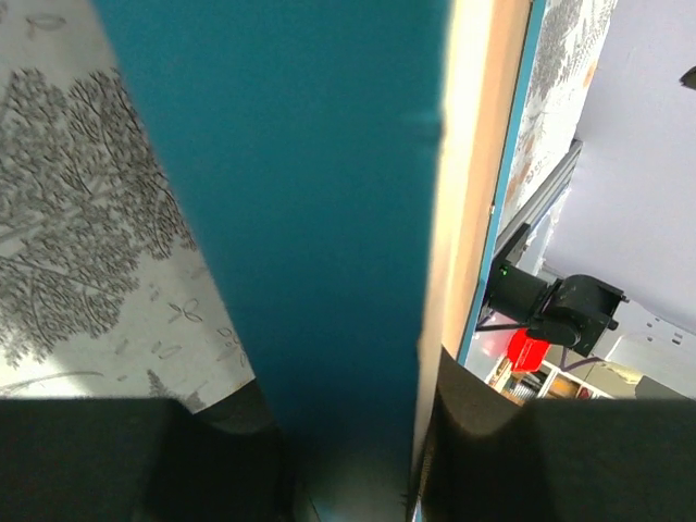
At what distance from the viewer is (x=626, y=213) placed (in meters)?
0.754

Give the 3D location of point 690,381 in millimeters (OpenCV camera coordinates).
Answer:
(361, 127, 464)

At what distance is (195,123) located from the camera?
43mm

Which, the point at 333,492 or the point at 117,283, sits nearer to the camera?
the point at 333,492

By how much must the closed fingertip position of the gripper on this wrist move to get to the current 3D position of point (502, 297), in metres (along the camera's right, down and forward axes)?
(0.185, 0.025, 0.420)

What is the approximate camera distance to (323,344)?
0.193 feet

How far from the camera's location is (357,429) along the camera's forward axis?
71 mm

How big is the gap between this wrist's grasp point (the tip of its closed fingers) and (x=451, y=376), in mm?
57

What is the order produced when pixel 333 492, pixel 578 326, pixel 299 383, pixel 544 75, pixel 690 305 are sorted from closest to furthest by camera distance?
pixel 299 383, pixel 333 492, pixel 544 75, pixel 578 326, pixel 690 305

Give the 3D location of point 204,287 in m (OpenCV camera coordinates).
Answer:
(-0.058, 0.011, 0.193)

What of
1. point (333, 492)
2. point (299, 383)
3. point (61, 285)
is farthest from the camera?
point (61, 285)

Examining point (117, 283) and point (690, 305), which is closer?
point (117, 283)

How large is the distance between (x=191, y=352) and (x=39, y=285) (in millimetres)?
76

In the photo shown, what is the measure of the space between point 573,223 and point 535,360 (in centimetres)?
37.7

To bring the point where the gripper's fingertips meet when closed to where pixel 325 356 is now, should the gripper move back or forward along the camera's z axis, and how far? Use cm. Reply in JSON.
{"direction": "back", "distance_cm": 8.8}

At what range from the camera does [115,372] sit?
0.579 ft

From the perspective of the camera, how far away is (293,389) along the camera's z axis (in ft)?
0.219

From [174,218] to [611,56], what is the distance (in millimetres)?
685

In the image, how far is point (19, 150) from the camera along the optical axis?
0.396 feet

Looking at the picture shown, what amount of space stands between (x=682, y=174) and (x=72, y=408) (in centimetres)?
82.2

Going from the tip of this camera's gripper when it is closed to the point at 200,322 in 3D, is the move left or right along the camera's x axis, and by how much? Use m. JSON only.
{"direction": "left", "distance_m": 0.070}

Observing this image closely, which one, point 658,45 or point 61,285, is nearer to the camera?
point 61,285

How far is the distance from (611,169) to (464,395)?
2.554 feet

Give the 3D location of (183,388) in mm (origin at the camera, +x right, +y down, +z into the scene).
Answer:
(-73, 57, 211)

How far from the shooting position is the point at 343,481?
83mm

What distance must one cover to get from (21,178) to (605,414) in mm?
140

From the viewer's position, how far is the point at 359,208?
45 mm
